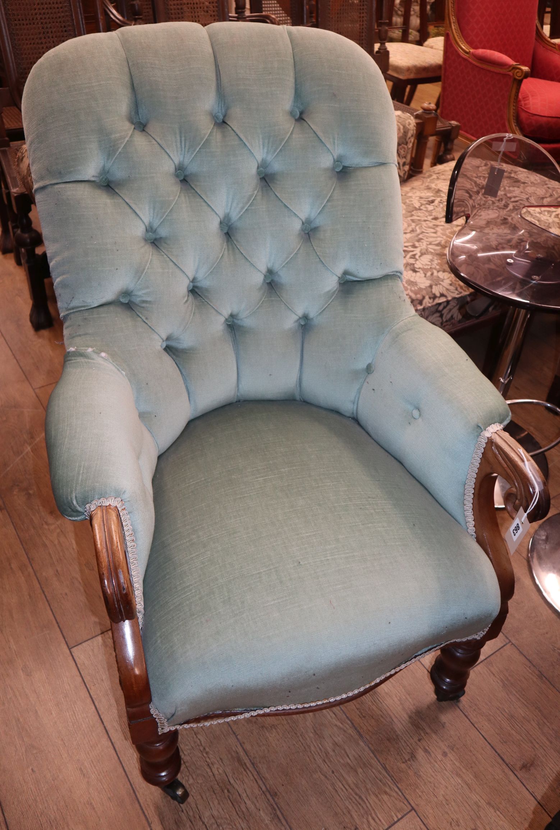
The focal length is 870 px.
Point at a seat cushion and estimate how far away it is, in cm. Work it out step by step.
Position in the image: (295, 563)
Edge pixels: (145, 575), (479, 548)
Size in the image = √((479 - 145)² + (575 - 548)²) = 335 px
True size ≈ 47.5 cm
Distance = focal length × true size / size in the image = 870 × 47.5 / 335 = 123.4 cm
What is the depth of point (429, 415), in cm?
132.2
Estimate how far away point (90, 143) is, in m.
1.274
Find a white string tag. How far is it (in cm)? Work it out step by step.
Position in the image: (517, 530)
Edge pixels: (509, 552), (523, 509)
Size in the image = √((523 - 509)² + (552 - 509)²) = 45 px
True size ≈ 6.3 cm
Distance = focal length × true size / size in the image = 870 × 6.3 / 45 = 121.8 cm
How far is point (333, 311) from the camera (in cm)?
145.8
